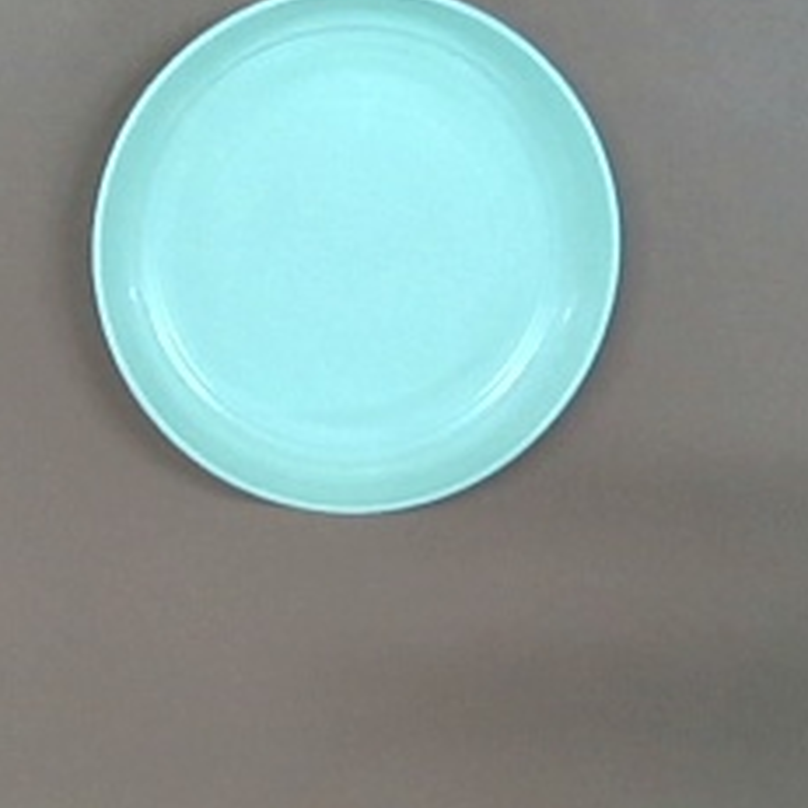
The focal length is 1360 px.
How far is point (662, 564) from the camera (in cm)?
56.9
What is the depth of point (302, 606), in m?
0.569
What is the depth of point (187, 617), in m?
0.570
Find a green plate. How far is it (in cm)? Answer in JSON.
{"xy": [358, 250], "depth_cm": 52.8}
